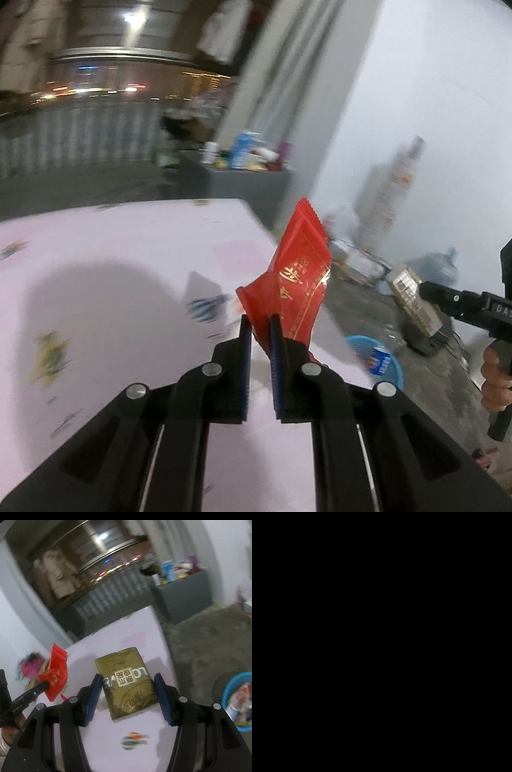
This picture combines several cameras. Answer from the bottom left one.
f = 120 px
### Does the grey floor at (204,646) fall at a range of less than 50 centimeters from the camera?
No.

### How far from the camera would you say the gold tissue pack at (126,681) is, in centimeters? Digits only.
10.6

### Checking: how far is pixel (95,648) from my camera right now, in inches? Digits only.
18.6

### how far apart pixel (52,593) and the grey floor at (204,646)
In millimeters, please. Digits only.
2323

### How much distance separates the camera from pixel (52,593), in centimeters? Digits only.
169.5

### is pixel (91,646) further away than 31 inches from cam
No.

